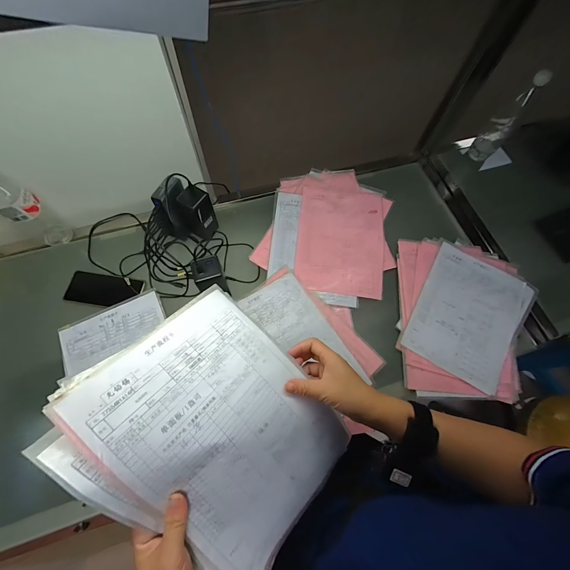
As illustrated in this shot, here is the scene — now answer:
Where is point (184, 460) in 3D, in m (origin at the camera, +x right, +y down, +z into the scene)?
(-0.103, 0.180, 0.285)

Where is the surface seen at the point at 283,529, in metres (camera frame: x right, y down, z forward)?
(-0.002, 0.301, 0.342)

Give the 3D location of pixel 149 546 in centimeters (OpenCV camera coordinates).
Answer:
(-13.3, 25.7, 27.3)

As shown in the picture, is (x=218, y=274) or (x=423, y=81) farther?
(x=423, y=81)

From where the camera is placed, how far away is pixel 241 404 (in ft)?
1.082

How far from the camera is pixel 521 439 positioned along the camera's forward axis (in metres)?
0.321

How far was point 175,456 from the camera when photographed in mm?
281

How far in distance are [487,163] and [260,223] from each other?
1959mm

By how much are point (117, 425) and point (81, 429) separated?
0.093ft

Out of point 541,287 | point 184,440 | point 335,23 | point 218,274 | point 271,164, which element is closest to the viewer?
point 184,440

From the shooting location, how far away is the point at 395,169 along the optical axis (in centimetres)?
84.0

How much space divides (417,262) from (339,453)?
48.0 centimetres

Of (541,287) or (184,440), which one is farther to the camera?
(541,287)

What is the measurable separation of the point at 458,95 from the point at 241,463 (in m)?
0.854

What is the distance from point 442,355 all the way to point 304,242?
402 mm

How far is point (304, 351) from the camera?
15.52 inches

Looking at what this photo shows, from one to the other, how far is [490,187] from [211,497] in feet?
4.989

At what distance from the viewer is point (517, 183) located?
105.7cm

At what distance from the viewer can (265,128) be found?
3.283 ft

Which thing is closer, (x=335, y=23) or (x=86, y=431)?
(x=86, y=431)

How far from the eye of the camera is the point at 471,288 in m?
0.681

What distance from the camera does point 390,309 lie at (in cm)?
66.5

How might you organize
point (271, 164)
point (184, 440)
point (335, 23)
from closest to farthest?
point (184, 440)
point (335, 23)
point (271, 164)
